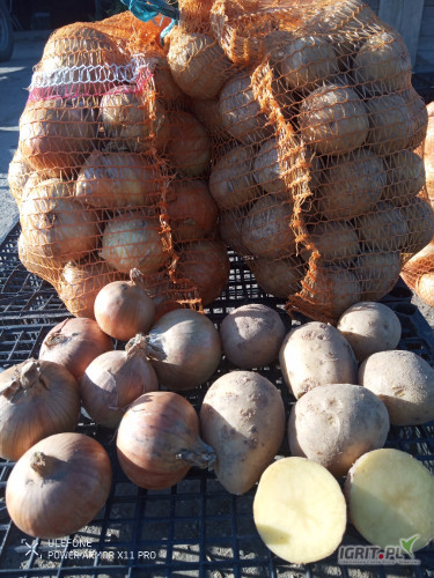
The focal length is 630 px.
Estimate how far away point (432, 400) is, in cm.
48.4
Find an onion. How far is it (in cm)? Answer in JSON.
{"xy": [58, 486], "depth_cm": 42.8}
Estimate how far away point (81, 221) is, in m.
0.576
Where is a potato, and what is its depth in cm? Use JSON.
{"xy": [242, 427], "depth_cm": 46.7}
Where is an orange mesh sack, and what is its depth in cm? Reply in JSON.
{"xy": [113, 168], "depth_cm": 56.9}
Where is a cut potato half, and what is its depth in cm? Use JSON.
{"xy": [300, 510], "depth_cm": 43.5}
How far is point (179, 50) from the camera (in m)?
0.584
